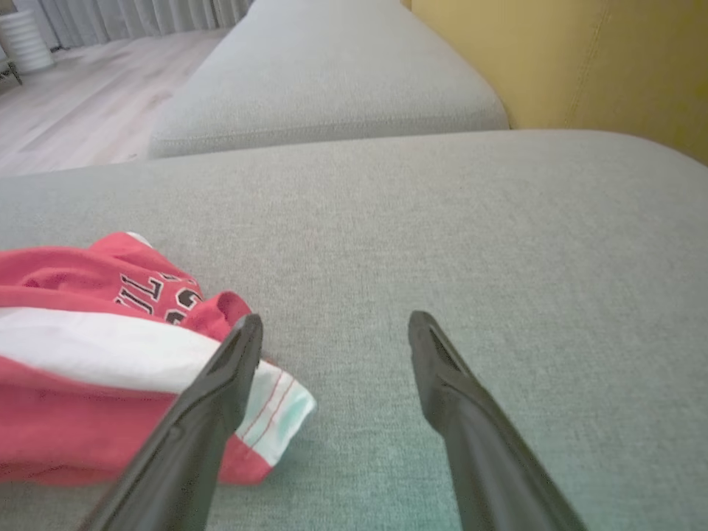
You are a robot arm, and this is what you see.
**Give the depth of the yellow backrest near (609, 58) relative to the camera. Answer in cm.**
The camera is 44.6 cm from the yellow backrest near (609, 58).

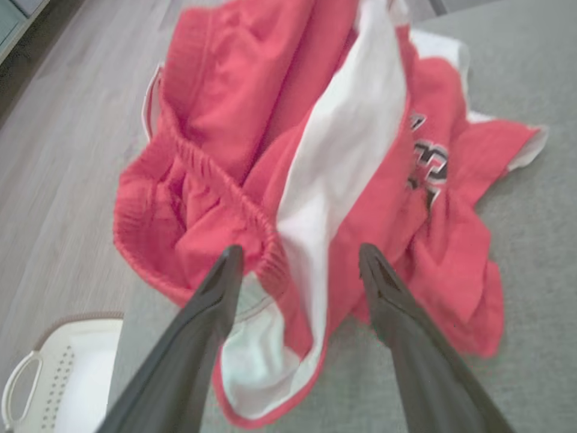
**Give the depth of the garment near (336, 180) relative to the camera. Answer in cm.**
The camera is 13.0 cm from the garment near (336, 180).

